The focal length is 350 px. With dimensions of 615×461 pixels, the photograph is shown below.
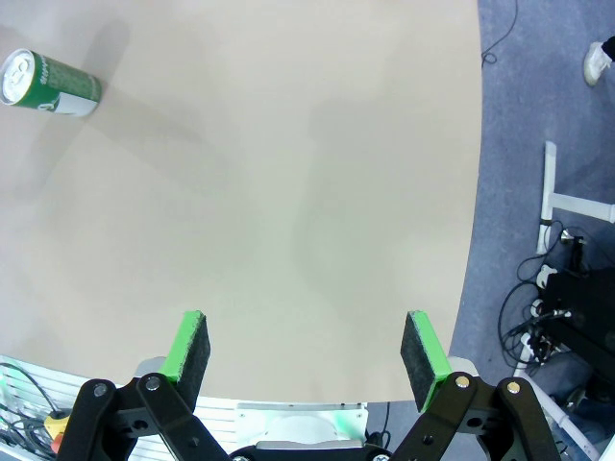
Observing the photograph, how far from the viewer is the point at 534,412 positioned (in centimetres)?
7.4

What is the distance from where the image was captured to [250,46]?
13.24 inches

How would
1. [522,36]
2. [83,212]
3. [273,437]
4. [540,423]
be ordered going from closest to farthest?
[540,423] → [83,212] → [273,437] → [522,36]

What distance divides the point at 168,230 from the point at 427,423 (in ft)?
1.161

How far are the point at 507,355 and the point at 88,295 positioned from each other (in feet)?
5.804

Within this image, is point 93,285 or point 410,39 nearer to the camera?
point 410,39

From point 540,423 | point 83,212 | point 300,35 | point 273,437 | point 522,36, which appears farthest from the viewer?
point 522,36

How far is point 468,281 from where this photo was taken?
139.9cm

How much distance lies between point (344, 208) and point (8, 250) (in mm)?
466

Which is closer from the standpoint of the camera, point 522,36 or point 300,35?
point 300,35

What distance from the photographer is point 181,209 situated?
369 mm

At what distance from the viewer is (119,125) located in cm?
34.5

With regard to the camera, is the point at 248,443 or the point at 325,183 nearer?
the point at 325,183

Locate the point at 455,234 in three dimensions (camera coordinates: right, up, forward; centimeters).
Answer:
(17.4, 0.4, 39.1)

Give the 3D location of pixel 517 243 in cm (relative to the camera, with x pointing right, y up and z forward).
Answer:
(93.3, -2.3, 136.9)

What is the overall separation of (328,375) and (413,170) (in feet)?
0.885

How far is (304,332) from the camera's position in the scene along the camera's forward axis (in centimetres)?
40.6

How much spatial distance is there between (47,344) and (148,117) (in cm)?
35.7

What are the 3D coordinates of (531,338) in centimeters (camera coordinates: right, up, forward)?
(108.4, -48.6, 140.6)

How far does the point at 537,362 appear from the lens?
1463 mm

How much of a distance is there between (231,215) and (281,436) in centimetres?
43.0

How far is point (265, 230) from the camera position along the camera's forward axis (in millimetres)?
378

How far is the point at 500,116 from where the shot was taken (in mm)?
1256
